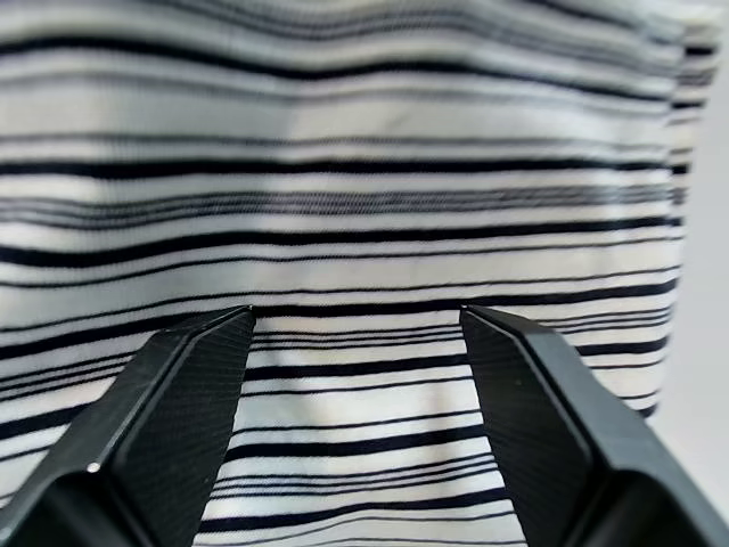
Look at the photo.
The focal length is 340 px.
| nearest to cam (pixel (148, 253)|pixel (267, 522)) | pixel (148, 253) |
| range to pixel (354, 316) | 10.6 cm |
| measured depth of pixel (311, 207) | 9.4 cm |
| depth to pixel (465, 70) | 8.9 cm |
